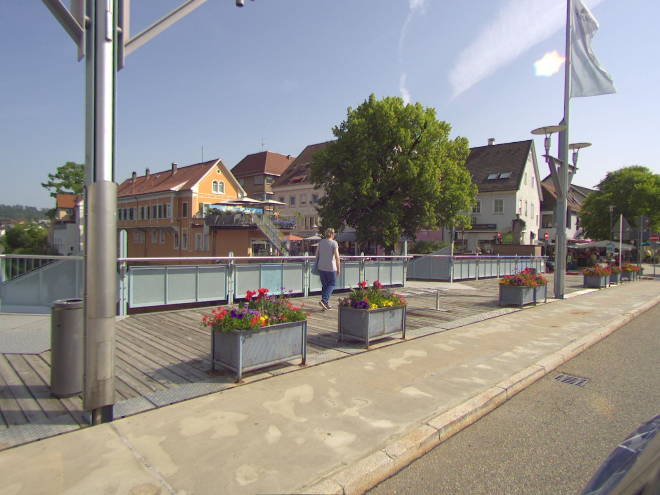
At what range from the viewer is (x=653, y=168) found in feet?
140

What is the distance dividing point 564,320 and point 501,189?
37351 millimetres

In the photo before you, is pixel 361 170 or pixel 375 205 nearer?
pixel 361 170

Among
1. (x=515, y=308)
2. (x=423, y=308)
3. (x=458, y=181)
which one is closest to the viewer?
(x=423, y=308)

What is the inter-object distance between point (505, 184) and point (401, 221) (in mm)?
18104

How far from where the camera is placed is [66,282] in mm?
6980

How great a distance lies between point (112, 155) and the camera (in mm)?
3014

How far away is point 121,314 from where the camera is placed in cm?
688

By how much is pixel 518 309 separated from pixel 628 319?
2.05 metres

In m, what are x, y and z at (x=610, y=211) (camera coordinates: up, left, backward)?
(3.27, -26.50, -40.75)

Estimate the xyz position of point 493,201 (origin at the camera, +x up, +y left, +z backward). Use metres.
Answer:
(4.55, -16.77, -43.42)

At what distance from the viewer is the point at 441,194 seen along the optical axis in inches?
1151

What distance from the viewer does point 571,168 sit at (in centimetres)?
1204

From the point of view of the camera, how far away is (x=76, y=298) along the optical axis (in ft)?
22.8

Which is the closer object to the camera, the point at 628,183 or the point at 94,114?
the point at 94,114

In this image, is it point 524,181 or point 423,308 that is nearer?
point 423,308

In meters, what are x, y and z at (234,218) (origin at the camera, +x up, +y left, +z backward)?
(3.17, 10.81, -45.59)

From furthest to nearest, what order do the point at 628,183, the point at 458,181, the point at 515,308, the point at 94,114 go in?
the point at 628,183 > the point at 458,181 > the point at 515,308 > the point at 94,114

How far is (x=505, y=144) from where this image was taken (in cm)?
4785

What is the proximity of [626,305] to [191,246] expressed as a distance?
4496cm

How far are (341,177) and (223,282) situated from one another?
23.3 metres

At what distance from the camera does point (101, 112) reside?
294cm

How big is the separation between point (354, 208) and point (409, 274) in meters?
18.8
